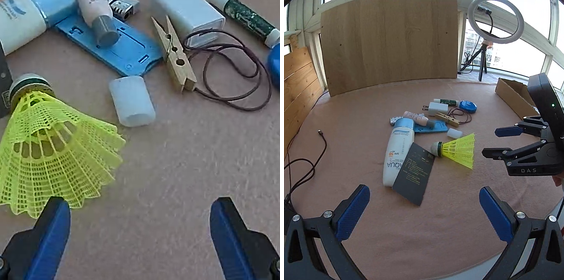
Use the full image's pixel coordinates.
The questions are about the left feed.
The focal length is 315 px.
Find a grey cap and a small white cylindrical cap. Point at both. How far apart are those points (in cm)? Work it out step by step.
Grey cap: at (105, 32), depth ≈ 19.7 cm
Small white cylindrical cap: at (132, 101), depth ≈ 18.1 cm
Offset in the image plane ≈ 4.9 cm
Depth offset = 19.7 - 18.1 = 1.6 cm
Distance = sqrt(offset in the image plane^2 + depth offset^2) = sqrt(4.9^2 + 1.6^2) = 5.2 cm
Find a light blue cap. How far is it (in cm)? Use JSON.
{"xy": [52, 1], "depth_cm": 20.7}
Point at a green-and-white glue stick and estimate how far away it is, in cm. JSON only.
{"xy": [244, 16], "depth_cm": 23.0}
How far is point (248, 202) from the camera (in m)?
0.163
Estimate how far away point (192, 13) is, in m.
0.210
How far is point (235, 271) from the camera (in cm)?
8.1
